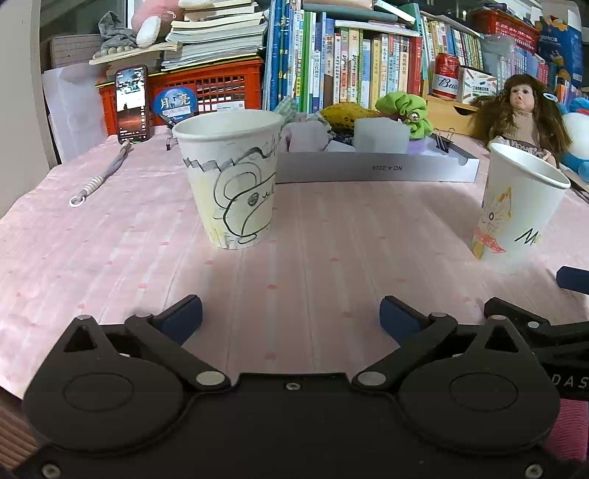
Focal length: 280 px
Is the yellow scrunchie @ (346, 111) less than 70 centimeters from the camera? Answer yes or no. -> yes
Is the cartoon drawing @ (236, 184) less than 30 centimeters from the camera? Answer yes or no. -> yes
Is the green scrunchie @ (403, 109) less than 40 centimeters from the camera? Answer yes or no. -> yes
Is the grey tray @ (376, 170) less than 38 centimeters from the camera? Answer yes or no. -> yes
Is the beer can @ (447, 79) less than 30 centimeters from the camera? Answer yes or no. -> no
